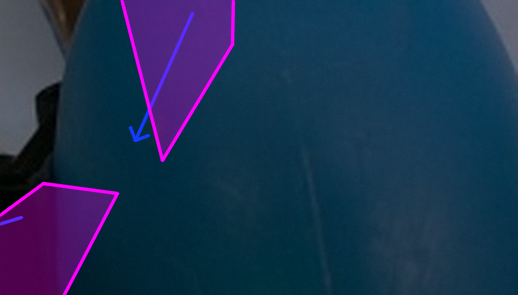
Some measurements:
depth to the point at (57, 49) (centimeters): 41.8
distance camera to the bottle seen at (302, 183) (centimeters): 7.0
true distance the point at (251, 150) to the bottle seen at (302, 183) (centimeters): 0.7
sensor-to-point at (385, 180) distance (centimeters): 7.1
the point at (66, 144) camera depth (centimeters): 8.2
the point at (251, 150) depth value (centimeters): 7.1
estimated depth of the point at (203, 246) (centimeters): 7.0
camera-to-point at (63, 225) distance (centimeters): 8.0
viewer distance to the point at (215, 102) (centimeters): 7.3
